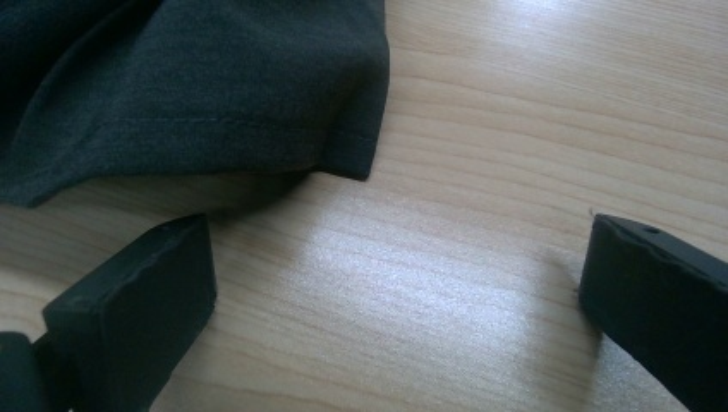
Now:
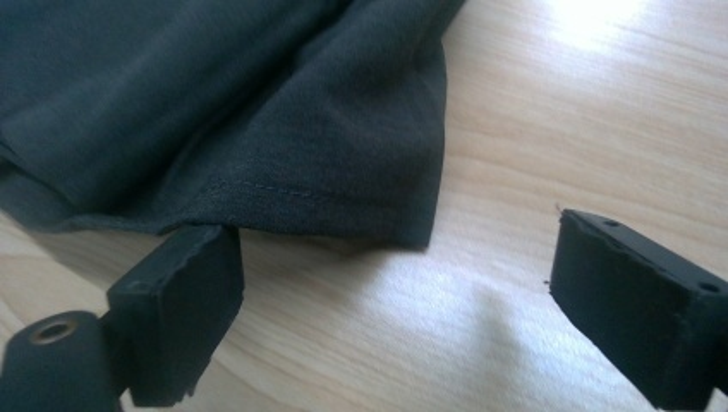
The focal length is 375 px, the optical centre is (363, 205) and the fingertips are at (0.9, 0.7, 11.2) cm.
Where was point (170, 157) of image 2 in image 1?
[33, 83]
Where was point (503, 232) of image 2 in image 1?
[457, 154]
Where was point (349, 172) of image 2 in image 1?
[268, 86]
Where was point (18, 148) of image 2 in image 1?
out of view
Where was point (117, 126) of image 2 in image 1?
out of view
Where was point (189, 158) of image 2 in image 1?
[59, 85]
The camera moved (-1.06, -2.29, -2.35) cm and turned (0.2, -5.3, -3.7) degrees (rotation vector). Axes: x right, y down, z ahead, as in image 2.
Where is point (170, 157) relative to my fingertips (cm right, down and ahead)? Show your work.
Same point in image 1: (33, 83)
Lens distortion: small
Corrected for the turn = (33, 83) rotated by (-0.2, 5.3, 3.7) degrees = (98, 75)
Parallax in y = 75 - 157 = -82 px
Pixels from centre = 75 - 205 = -130 px
Depth = (focal length * move down - pixels from centre * move ahead) / parallax = (375 * (-2.29) - (-130) * (-2.35)) / (-82) = (-858.75 - 305.5) / (-82) = -1164.25 / (-82) = 14.2 cm
Right of the camera = (x - centre x) * depth / focal length = (170 - 363) * 14.2 / 375 = -7.3 cm
Down from the camera = (y - centre y) * depth / focal length = (157 - 205) * 14.2 / 375 = -1.8 cm
From the fingertips = (right, down, depth) - fingertips = (-7.3, -1.8, 14.2) - (0.9, 0.7, 11.2) = (-8.2, -2.5, 3.0) cm
Is that point where the fingertips would close? no
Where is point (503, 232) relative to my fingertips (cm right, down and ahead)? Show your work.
Same point in image 1: (457, 154)
Lens distortion: small
Corrected for the turn = (457, 154) rotated by (-0.2, 5.3, 3.7) degrees = (498, 161)
Parallax in y = 161 - 232 = -71 px
Pixels from centre = 161 - 205 = -44 px
Depth = (focal length * move down - pixels from centre * move ahead) / parallax = (375 * (-2.29) - (-44) * (-2.35)) / (-71) = (-858.75 - 103.4) / (-71) = -962.15 / (-71) = 13.6 cm
Right of the camera = (x - centre x) * depth / focal length = (503 - 363) * 13.6 / 375 = 5.1 cm
Down from the camera = (y - centre y) * depth / focal length = (232 - 205) * 13.6 / 375 = 1.0 cm
From the fingertips = (right, down, depth) - fingertips = (5.1, 1.0, 13.6) - (0.9, 0.7, 11.2) = (4.2, 0.3, 2.4) cm
Is that point where the fingertips would close? no
